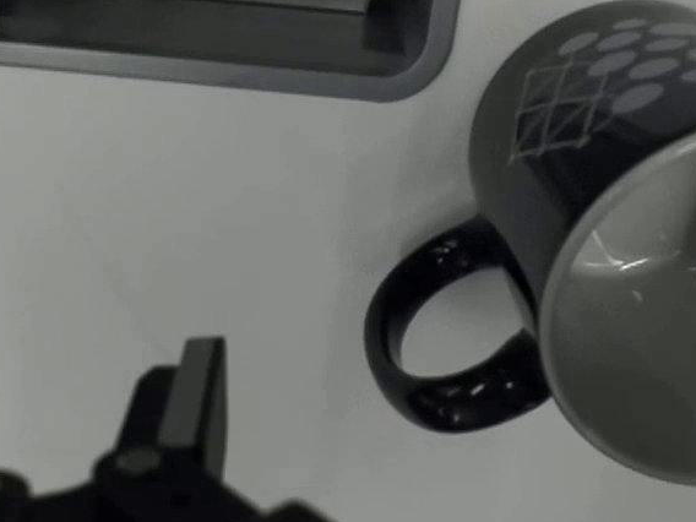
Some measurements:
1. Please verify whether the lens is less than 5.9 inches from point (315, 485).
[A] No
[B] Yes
A
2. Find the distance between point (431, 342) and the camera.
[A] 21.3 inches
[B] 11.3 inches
B
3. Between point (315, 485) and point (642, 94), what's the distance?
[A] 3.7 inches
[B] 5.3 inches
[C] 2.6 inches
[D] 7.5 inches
D
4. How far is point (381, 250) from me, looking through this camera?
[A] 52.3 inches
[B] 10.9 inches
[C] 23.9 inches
B
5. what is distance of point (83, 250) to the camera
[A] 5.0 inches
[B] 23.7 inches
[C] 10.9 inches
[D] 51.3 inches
C
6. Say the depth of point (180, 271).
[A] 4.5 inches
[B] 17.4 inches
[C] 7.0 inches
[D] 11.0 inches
D
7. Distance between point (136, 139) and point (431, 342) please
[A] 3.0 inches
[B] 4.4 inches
B
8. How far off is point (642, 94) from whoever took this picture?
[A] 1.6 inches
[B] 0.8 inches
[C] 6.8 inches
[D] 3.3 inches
C
